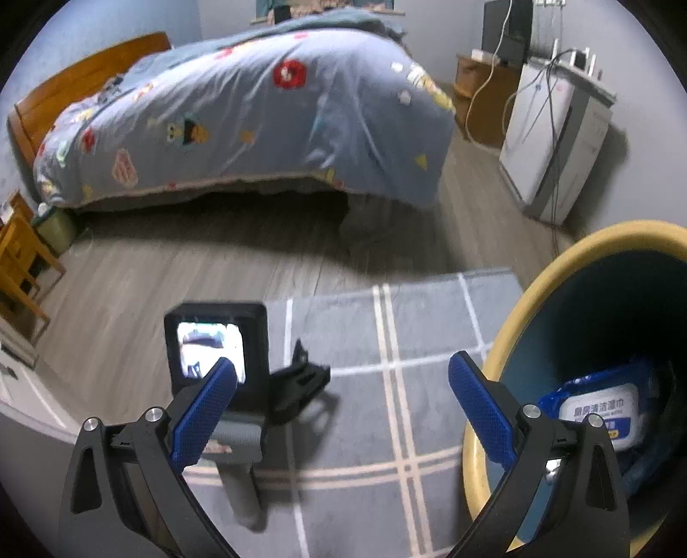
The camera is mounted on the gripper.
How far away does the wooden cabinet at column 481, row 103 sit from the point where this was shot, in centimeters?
Roughly 101.1 cm
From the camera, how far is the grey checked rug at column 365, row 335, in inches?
Roughly 12.7 in
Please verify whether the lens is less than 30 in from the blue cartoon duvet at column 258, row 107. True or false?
True
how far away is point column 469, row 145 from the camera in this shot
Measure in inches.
Roughly 46.6 in
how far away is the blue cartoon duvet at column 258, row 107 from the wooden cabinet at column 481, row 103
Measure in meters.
Roughly 1.201 m
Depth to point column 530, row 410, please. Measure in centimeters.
Roughly 6.2 cm
